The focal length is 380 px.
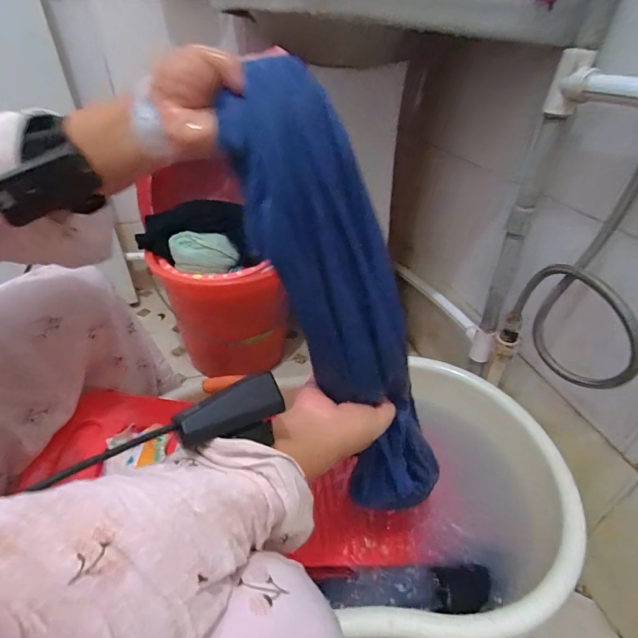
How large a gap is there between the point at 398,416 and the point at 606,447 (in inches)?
13.80

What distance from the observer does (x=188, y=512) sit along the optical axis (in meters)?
0.195

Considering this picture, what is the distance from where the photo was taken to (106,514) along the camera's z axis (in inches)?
7.13

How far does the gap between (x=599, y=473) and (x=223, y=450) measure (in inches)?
22.19

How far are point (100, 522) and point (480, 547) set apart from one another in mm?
508

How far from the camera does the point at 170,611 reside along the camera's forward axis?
0.170 m

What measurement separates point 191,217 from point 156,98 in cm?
48.2

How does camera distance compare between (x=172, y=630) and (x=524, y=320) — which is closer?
(x=172, y=630)

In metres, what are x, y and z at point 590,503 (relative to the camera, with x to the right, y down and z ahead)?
(0.390, 0.265, 0.547)

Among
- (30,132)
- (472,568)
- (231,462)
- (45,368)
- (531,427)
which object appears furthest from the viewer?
(531,427)

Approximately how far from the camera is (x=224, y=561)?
0.196m

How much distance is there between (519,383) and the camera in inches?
25.29

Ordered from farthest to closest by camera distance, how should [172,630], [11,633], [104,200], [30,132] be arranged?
[104,200] → [30,132] → [172,630] → [11,633]

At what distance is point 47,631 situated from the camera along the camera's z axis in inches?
5.61

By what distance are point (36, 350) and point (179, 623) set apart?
1.132 ft

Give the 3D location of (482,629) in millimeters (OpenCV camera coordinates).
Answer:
(165, 314, 385)

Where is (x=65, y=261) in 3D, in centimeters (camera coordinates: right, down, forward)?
(-22.4, -5.1, 33.7)

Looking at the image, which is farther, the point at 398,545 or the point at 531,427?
the point at 531,427

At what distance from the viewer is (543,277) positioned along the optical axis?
21.29 inches

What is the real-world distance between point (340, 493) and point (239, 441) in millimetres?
349

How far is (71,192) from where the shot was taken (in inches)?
10.58

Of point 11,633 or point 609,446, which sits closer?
point 11,633

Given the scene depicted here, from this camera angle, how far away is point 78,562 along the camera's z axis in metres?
0.160
